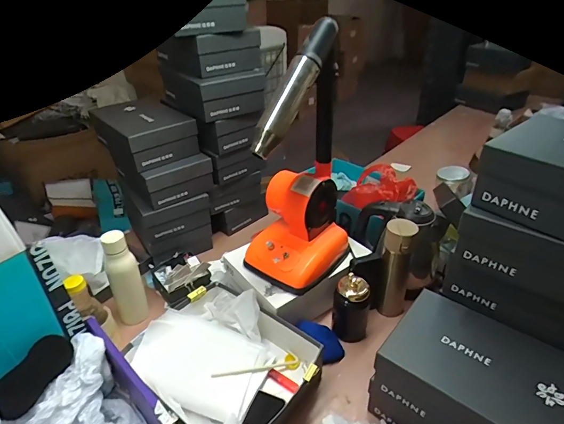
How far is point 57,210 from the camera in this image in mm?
2304

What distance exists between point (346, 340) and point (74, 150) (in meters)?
2.356

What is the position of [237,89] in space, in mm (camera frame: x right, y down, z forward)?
(-111, -303, 917)

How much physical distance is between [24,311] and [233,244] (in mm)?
647

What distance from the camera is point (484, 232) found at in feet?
1.799

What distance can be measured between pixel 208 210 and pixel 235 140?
0.214m

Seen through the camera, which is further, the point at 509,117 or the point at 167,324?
the point at 509,117

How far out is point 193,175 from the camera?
933 mm

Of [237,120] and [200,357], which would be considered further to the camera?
[237,120]

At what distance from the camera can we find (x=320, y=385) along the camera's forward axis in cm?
74.4

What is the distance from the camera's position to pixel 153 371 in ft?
2.295

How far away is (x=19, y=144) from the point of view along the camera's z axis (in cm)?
232.1

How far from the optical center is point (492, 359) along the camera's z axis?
0.549 m

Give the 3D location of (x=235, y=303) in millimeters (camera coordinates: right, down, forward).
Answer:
(-99, 193, 782)

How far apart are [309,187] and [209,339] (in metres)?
0.372

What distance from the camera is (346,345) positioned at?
0.809 m

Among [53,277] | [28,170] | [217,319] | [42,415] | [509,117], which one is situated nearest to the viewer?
[42,415]

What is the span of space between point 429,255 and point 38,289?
796 mm

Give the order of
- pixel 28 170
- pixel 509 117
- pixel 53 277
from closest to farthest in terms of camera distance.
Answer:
pixel 53 277
pixel 509 117
pixel 28 170

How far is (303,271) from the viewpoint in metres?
0.798

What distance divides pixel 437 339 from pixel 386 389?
115 mm

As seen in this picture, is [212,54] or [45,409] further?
[212,54]

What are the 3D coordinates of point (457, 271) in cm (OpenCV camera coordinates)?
(29.8, 10.0, 62.6)
